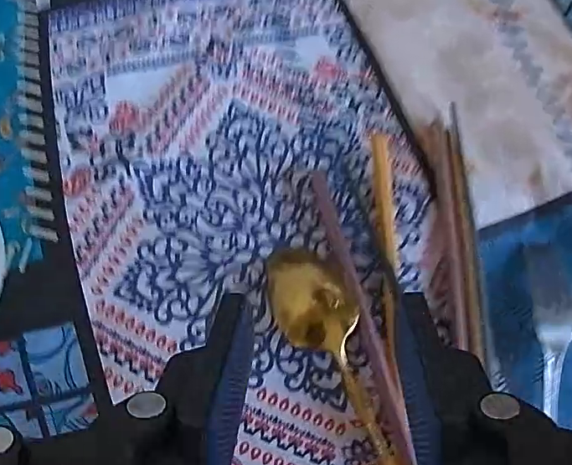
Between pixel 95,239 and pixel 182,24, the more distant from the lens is pixel 182,24.
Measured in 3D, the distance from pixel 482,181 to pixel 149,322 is 17.5cm.
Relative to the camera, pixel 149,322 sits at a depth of 21.1cm.
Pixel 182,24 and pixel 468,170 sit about 17.1cm from each other.
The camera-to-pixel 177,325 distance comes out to 21.2cm.
